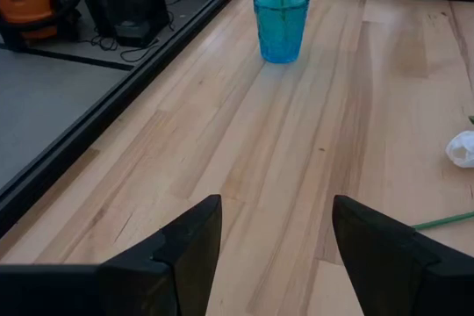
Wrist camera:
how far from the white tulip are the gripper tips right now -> 0.217 m
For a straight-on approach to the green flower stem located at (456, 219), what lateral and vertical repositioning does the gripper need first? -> right 0.150 m, down 0.066 m
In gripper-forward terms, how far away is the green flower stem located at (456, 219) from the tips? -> 0.100 m
